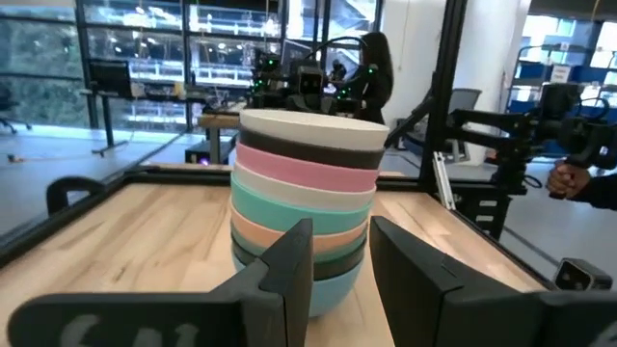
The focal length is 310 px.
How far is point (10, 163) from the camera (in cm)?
349.2
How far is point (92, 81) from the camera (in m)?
4.277
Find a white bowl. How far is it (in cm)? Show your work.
Location: (315, 129)
Endpoints: (240, 120), (385, 138)
Size in pixels = sqrt((385 - 240)**2 + (138 - 120)**2) = 146 px
Physical size ~ 12.1 cm
Distance = focal length * physical size / size in pixels = 310 * 12.1 / 146 = 25.7 cm
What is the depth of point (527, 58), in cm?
446.6
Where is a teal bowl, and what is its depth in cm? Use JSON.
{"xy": [333, 288], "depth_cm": 28.7}
